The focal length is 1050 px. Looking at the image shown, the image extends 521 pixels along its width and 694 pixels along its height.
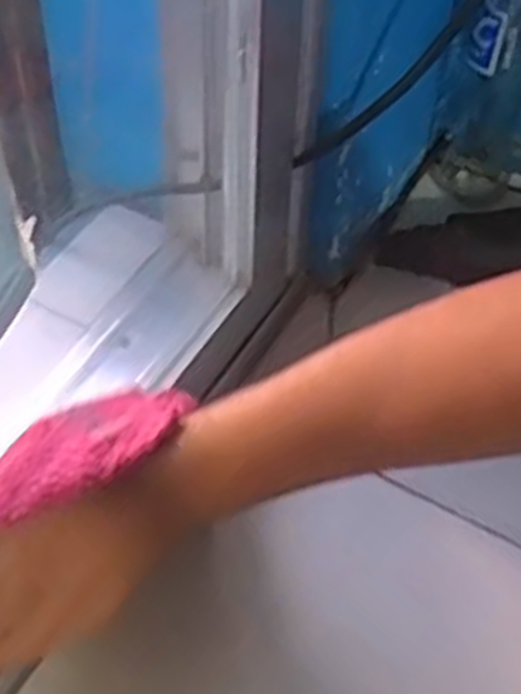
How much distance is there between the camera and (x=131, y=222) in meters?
0.818

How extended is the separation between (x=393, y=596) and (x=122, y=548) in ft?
0.681

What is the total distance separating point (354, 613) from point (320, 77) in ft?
1.045

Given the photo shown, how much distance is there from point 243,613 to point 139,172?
0.316 metres

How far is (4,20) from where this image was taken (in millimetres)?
762

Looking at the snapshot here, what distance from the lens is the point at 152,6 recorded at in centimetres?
63.2

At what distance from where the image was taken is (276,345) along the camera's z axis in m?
0.783

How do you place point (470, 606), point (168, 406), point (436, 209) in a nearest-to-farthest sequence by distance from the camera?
point (168, 406)
point (470, 606)
point (436, 209)

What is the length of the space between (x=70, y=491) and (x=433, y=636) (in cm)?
26.0

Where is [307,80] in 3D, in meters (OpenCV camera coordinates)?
(0.028, -0.159, 0.608)

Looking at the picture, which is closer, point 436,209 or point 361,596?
point 361,596

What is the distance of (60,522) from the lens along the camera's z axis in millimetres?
494

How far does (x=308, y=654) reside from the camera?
63.0 centimetres

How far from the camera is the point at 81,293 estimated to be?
0.787 meters

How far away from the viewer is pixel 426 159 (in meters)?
0.872

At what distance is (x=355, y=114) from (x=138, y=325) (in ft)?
0.703

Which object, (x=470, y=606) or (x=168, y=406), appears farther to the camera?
(x=470, y=606)

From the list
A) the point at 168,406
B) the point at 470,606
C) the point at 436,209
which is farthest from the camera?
the point at 436,209

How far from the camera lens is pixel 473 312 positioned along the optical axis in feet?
1.328

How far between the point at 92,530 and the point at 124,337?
0.257 meters

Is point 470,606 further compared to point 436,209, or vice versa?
point 436,209

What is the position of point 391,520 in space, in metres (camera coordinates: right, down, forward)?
(0.081, 0.105, 0.666)

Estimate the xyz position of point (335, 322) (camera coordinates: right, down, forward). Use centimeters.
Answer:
(5.6, -1.9, 78.1)
